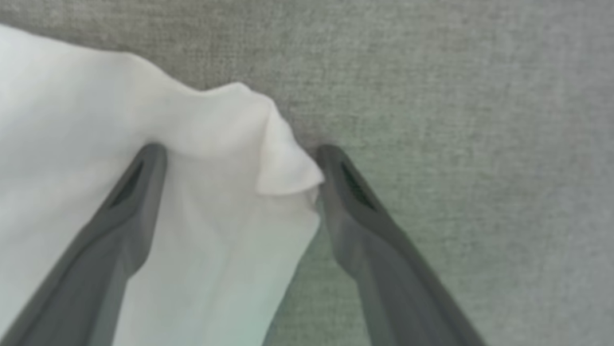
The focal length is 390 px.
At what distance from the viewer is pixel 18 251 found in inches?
3.33

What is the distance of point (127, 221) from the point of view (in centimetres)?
7.6

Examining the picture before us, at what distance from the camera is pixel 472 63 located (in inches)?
4.40

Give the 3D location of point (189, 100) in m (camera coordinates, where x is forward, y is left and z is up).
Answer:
(0.087, 0.027, 0.017)

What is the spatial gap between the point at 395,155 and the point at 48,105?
8.9cm

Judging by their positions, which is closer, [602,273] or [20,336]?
[20,336]

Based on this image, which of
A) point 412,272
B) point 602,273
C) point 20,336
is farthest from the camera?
point 602,273

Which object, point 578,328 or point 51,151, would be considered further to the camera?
point 578,328

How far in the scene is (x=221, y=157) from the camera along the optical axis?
3.70 inches

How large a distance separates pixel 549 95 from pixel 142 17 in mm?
117

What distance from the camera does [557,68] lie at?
12.3cm

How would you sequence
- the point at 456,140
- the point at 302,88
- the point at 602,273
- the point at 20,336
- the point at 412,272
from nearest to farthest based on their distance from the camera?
the point at 20,336
the point at 412,272
the point at 302,88
the point at 456,140
the point at 602,273

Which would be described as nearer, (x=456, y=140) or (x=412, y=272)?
(x=412, y=272)

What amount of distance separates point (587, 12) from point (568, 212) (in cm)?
6.3

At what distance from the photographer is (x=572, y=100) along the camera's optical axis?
0.424 ft

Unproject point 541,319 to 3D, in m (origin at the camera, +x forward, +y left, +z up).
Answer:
(0.156, -0.081, -0.051)

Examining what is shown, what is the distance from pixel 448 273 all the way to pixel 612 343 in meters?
0.093

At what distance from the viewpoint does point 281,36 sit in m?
0.091

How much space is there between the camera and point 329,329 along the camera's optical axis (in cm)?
12.5

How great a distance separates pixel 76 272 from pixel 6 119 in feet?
0.129

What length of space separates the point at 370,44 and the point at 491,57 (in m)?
0.037

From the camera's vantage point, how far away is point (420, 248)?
0.126 metres

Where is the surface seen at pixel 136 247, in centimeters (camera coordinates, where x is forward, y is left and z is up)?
(7.9, 3.6, -1.6)
